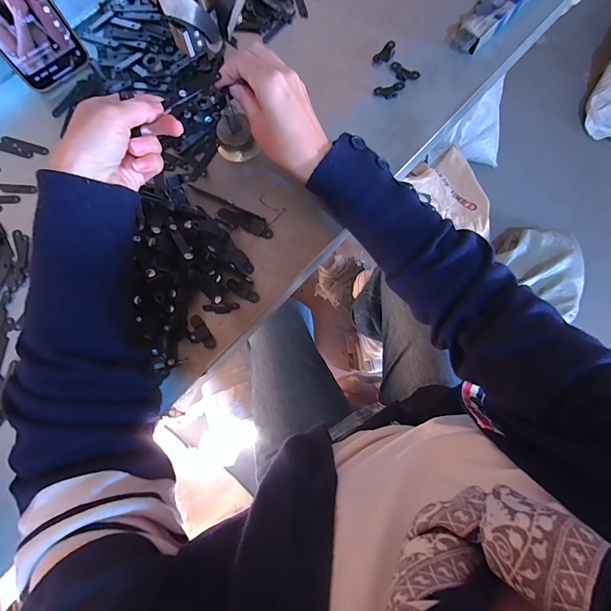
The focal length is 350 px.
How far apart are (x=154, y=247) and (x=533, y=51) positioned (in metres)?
1.790

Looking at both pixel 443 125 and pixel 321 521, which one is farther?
pixel 443 125

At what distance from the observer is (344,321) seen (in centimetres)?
113.6

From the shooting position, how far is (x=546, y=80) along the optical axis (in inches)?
55.07

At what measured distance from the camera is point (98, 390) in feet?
0.796

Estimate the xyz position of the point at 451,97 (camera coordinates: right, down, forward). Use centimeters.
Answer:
(16.2, -23.0, 38.8)

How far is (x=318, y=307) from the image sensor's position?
116.6cm

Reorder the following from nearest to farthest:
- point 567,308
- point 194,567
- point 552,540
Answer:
point 552,540 < point 194,567 < point 567,308

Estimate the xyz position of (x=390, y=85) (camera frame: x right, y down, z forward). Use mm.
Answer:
(94, -243, 387)

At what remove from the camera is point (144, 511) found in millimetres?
227

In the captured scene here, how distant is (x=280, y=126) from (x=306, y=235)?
10.1 cm

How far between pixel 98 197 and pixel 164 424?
1.000 meters

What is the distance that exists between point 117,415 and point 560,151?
179.8 centimetres

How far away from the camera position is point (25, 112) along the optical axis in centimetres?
39.1

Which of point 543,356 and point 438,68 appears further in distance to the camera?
point 438,68

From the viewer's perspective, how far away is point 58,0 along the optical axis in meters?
0.391

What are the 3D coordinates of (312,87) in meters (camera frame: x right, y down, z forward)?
(0.008, -0.243, 0.391)

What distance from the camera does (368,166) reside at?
1.024 feet

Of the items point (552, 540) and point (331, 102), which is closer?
point (552, 540)

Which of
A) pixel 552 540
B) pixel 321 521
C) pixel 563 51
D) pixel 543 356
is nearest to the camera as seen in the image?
pixel 552 540

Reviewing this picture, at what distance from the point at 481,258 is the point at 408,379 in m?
0.292

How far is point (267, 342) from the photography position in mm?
618

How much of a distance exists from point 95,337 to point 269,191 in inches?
8.49
